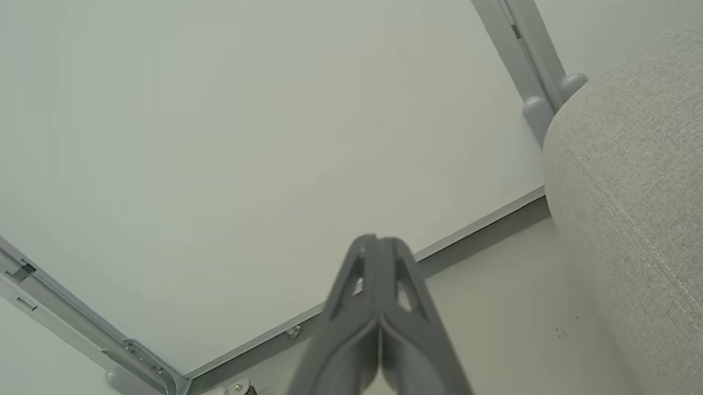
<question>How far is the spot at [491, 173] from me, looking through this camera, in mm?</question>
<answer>814 mm</answer>
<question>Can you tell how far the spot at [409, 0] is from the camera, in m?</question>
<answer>0.688 m</answer>
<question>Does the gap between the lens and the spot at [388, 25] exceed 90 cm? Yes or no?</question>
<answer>no</answer>
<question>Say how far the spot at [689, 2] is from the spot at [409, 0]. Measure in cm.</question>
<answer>41.0 cm</answer>
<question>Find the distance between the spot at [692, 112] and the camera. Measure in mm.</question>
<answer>320 mm</answer>
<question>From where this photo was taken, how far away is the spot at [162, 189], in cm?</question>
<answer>85.3 cm</answer>
